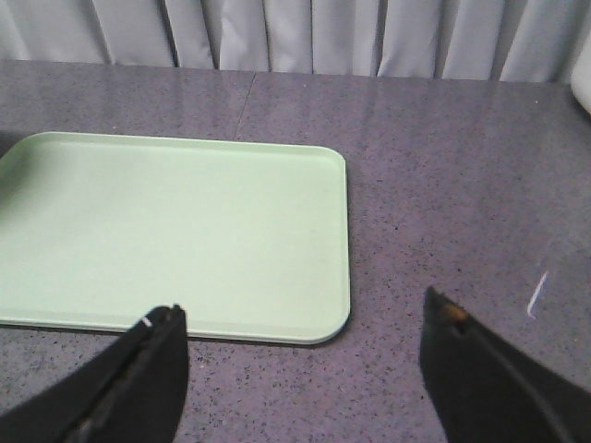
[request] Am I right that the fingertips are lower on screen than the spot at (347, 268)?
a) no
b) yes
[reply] b)
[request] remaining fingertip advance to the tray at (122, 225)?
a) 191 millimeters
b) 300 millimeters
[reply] b)
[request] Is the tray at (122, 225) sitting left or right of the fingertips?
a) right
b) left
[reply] b)
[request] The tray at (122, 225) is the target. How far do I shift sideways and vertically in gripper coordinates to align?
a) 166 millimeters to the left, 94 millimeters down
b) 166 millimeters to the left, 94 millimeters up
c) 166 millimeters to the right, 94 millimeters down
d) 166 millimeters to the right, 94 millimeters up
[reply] a)
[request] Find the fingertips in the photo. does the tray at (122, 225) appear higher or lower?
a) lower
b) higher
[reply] b)
